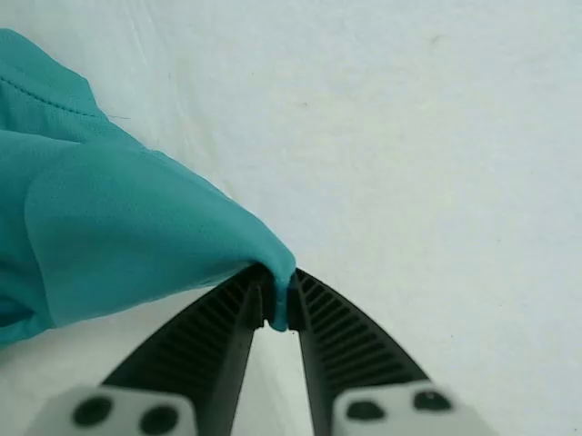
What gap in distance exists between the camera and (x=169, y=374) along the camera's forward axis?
86 mm

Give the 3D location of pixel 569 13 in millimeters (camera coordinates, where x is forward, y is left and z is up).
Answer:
(194, -129, 98)

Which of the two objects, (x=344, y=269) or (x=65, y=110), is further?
(x=344, y=269)

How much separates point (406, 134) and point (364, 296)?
0.280 ft

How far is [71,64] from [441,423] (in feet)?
0.698

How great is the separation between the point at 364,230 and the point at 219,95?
0.320 ft

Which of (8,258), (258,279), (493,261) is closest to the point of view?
(258,279)

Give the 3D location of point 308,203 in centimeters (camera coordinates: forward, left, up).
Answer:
(20.7, -0.4, 0.8)

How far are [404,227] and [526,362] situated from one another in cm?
10.1

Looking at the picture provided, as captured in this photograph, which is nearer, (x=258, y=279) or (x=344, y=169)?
(x=258, y=279)

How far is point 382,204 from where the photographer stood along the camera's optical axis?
0.208 meters

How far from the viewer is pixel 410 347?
0.219 metres

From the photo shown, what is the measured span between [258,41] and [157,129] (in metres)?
0.065

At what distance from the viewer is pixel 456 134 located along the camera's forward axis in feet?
0.665

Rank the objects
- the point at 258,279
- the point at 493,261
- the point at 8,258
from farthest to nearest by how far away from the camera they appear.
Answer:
1. the point at 493,261
2. the point at 8,258
3. the point at 258,279

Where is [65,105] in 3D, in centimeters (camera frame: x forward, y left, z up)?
(18.2, 10.4, 5.0)

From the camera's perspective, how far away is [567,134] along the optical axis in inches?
8.00

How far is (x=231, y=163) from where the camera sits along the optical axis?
0.204m

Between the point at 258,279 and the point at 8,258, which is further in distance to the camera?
the point at 8,258

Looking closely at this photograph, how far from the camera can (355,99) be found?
200 millimetres

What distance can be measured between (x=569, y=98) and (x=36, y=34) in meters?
0.258

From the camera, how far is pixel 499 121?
0.202 meters

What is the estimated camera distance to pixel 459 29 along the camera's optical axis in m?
0.195
